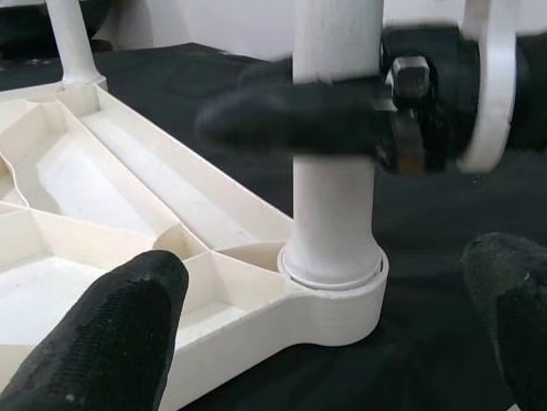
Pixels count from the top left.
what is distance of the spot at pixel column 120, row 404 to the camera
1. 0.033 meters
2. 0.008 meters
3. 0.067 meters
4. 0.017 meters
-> 3. 0.067 meters
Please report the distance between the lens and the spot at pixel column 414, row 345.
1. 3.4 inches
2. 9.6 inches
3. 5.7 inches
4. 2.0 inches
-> 2. 9.6 inches
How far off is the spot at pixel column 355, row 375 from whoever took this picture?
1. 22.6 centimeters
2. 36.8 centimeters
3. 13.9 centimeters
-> 1. 22.6 centimeters
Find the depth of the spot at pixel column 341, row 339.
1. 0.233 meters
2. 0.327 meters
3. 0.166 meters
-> 1. 0.233 meters
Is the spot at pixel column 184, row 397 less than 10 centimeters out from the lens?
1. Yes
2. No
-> 2. No
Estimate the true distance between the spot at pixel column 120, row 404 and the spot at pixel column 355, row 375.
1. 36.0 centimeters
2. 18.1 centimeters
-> 2. 18.1 centimeters
